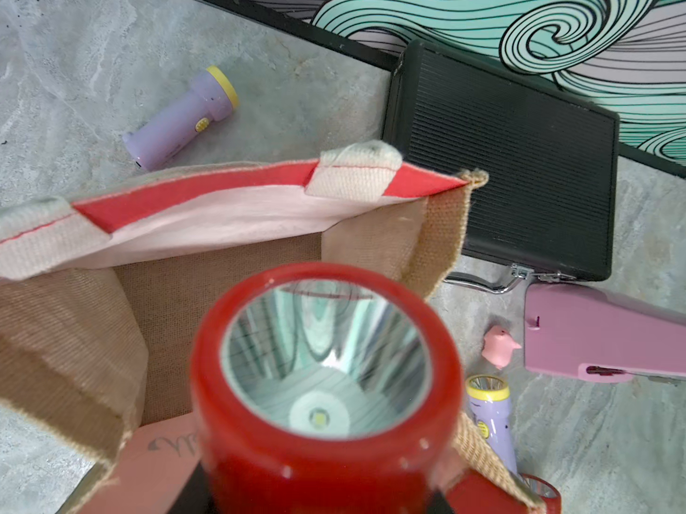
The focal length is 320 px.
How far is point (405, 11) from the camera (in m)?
0.38
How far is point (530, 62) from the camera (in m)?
0.41
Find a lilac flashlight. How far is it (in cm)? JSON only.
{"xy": [208, 103], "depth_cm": 32.7}
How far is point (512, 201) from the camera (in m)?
0.36
